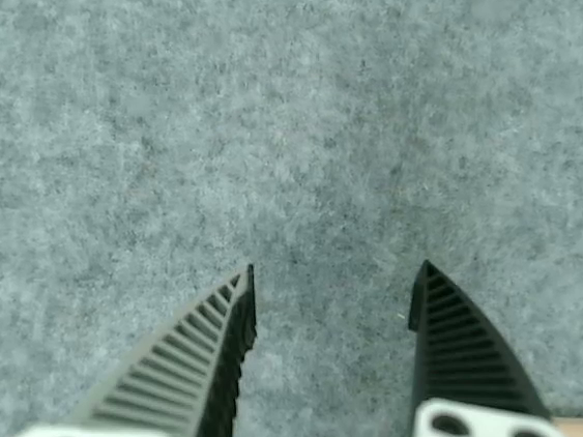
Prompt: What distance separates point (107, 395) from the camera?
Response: approximately 8 cm

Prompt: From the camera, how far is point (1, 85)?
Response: approximately 15 cm

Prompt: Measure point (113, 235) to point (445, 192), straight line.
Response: approximately 12 cm

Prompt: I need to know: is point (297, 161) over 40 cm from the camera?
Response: no

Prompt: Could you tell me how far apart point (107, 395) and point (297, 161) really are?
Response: approximately 10 cm

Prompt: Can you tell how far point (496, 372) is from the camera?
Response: approximately 9 cm

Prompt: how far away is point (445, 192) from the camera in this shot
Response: approximately 17 cm

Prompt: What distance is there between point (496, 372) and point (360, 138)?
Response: approximately 10 cm

